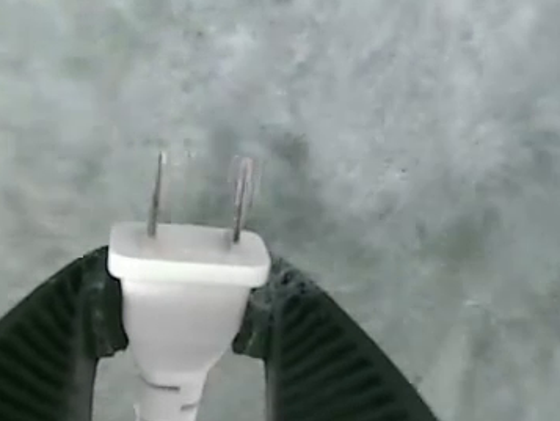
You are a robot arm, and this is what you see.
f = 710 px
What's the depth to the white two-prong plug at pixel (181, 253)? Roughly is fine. 11 centimetres
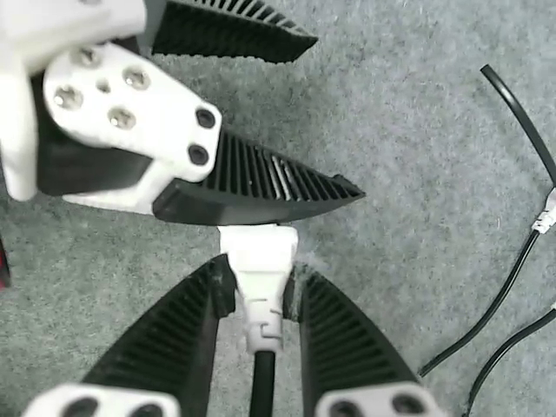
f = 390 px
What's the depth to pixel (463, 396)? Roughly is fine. 29 centimetres
